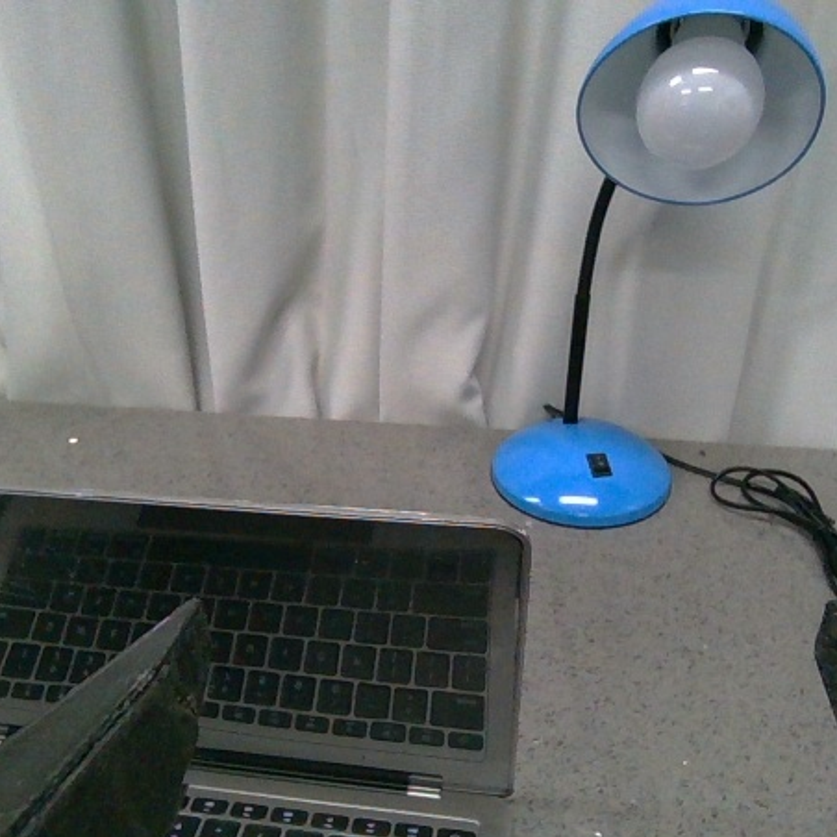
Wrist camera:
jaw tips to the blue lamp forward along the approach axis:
0.32 meters
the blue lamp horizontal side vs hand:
right
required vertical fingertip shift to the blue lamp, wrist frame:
up by 0.04 meters
